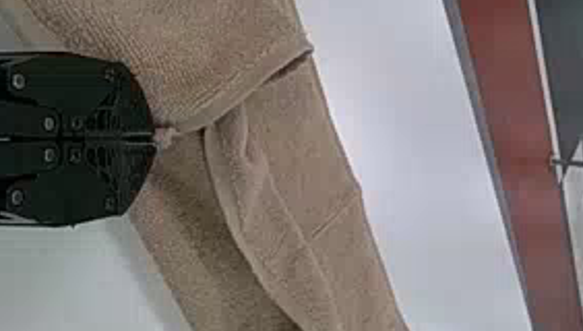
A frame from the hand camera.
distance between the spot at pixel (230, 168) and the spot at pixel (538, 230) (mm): 3391
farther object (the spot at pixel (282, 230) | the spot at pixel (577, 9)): spot at pixel (577, 9)
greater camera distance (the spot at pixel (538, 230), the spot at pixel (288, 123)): spot at pixel (538, 230)
